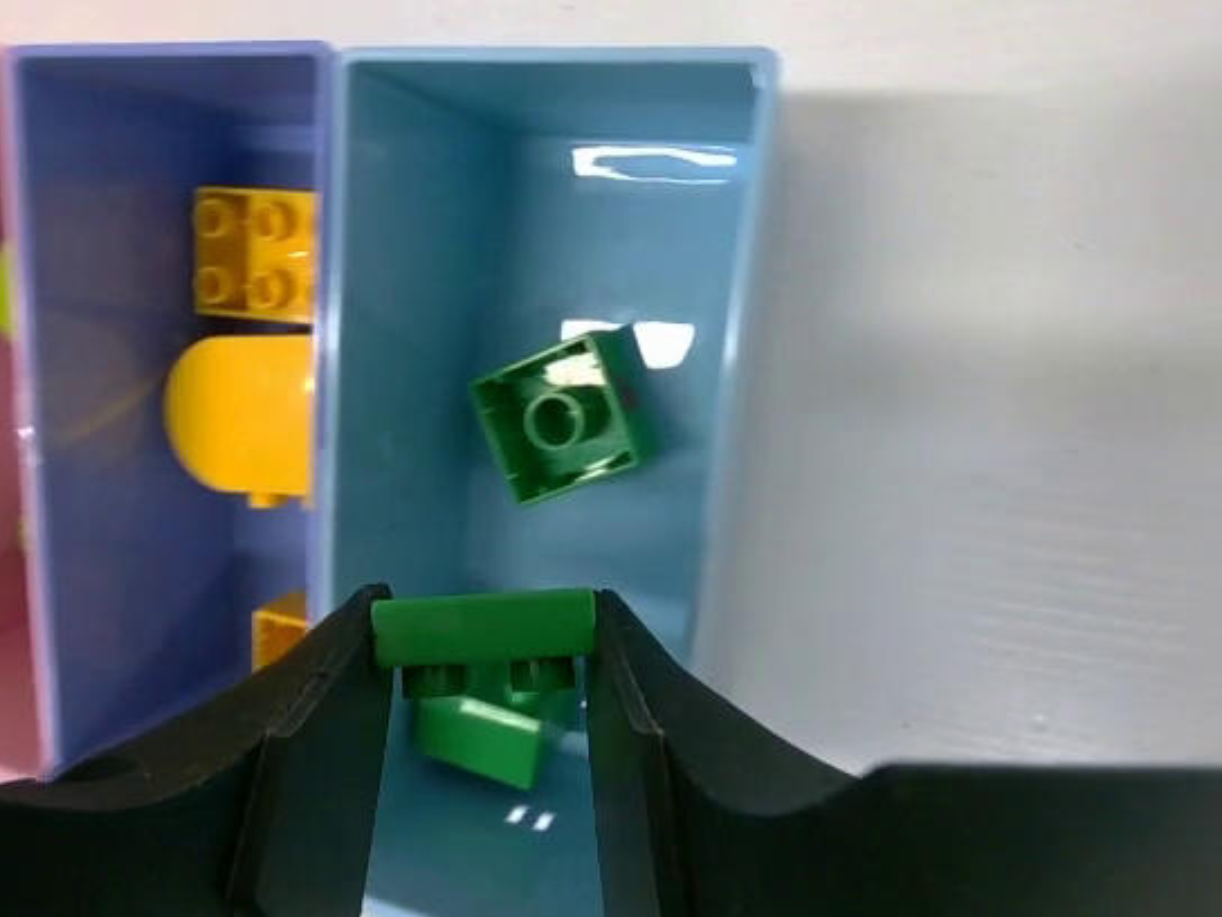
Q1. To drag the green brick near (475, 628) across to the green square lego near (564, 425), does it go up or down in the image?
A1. up

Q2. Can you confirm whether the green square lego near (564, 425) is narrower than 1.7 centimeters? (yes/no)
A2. no

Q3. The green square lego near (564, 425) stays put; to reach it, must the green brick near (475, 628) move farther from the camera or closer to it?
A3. farther

